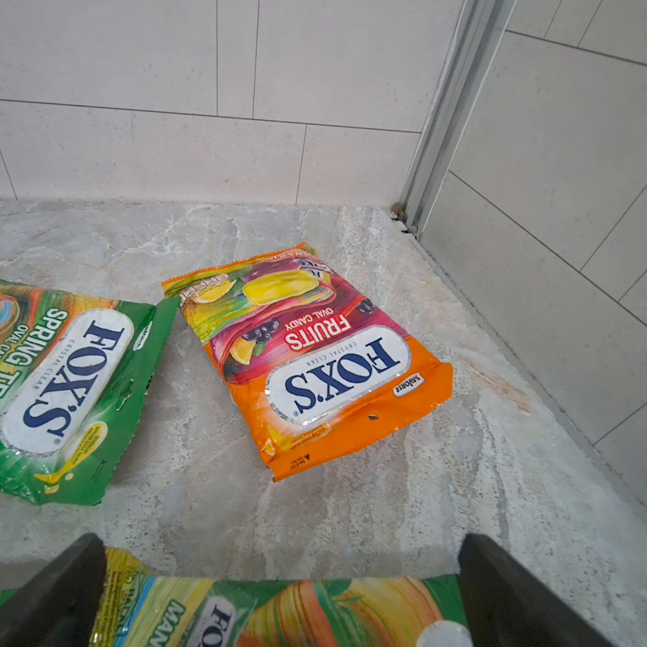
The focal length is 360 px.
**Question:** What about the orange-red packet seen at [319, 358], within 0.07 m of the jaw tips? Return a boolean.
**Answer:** False

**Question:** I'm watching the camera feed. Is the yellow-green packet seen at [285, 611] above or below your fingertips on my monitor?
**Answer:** Below

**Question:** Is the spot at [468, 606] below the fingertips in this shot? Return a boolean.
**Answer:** True

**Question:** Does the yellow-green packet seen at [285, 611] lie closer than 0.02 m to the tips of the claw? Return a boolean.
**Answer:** False

